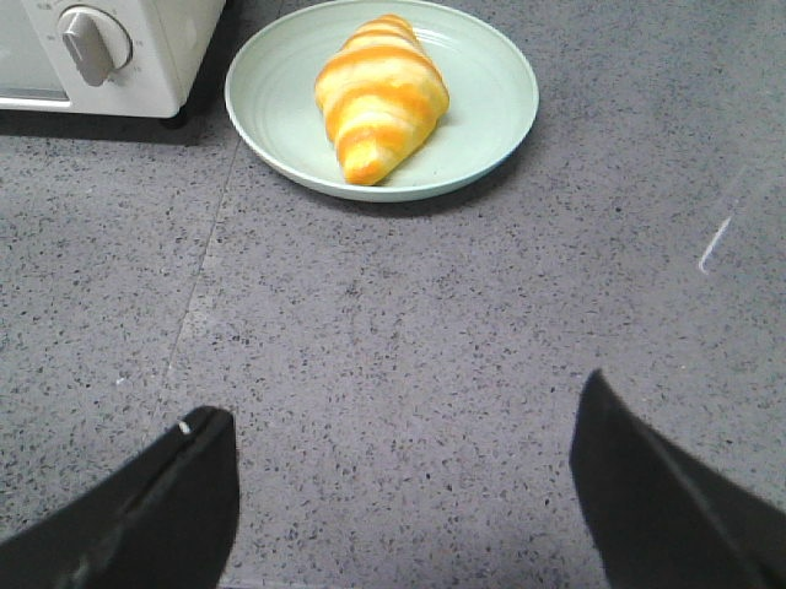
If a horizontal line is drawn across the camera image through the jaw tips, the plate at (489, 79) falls above it.
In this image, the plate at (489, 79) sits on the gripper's right.
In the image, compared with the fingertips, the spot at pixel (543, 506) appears lower.
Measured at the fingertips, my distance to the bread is 27.6 centimetres.
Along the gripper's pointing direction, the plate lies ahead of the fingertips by 34.1 centimetres.
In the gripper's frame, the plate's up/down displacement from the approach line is 5.4 centimetres up.
